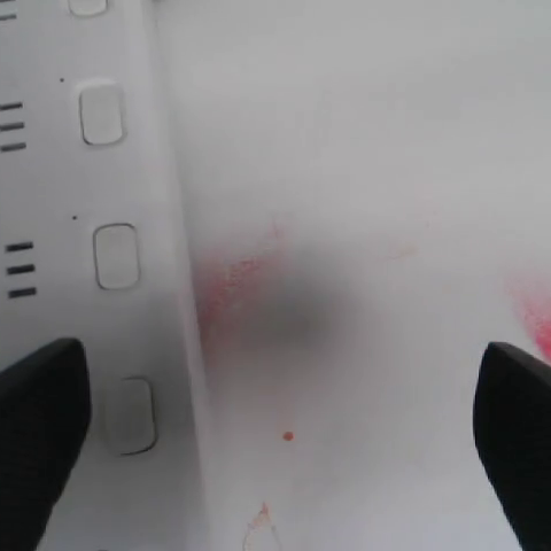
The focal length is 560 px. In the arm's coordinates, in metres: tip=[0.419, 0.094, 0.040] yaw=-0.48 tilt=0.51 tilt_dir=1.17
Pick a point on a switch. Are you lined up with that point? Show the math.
Switch: pixel (130, 417)
Spot straight below the gripper: (284, 388)
Gap right in the picture ≈ -0.040 m
Gap up in the picture ≈ -0.006 m
Picture right, in the arm's axes = (cos(yaw), sin(yaw)) = (cos(-0.48), sin(-0.48)) = (0.887, -0.462)
Picture up, in the arm's axes = (-sin(yaw), cos(yaw)) = (0.462, 0.887)
Move = gap right × picture right + gap up × picture up = -0.040 × (0.887, -0.462) + (-0.006) × (0.462, 0.887) = (-0.038, 0.013) m
Goal = tip + move = (0.419, 0.094) + (-0.038, 0.013) = (0.381, 0.107) m
Distance to move = √((-0.038)² + 0.013²) = 0.040 m
Lined up (within 0.02 m)? 0.040 ≥ 0.02, so no
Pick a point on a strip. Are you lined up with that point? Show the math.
Strip: pixel (25, 185)
Spot straight below the gripper: (284, 388)
Gap right in the picture ≈ -0.072 m
Gap up in the picture ≈ 0.055 m
Picture right, in the arm's axes = (cos(yaw), sin(yaw)) = (cos(-0.48), sin(-0.48)) = (0.887, -0.462)
Picture up, in the arm's axes = (-sin(yaw), cos(yaw)) = (0.462, 0.887)
Move = gap right × picture right + gap up × picture up = -0.072 × (0.887, -0.462) + 0.055 × (0.462, 0.887) = (-0.038, 0.082) m
Goal = tip + move = (0.419, 0.094) + (-0.038, 0.082) = (0.381, 0.176) m
Distance to move = √((-0.038)² + 0.082²) = 0.090 m
Lined up (within 0.02 m)? 0.090 ≥ 0.02, so no
